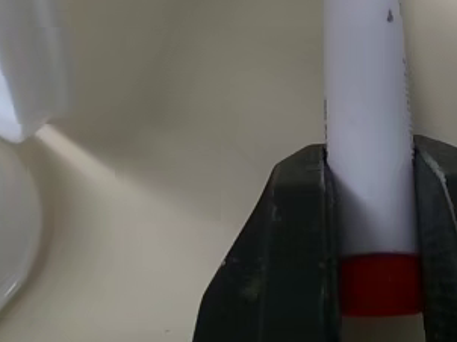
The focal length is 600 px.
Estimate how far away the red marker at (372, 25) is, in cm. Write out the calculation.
True span ≈ 1.3 cm
Edges: (324, 28), (401, 24)
Span in pixels = √((401 - 324)² + (28 - 24)²) = 77 px
Distance = focal length · true span / span in pixels = 600 · 1.3 / 77 = 10.1 cm
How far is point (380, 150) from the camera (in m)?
0.09
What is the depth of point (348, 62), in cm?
9.5
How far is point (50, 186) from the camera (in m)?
0.10
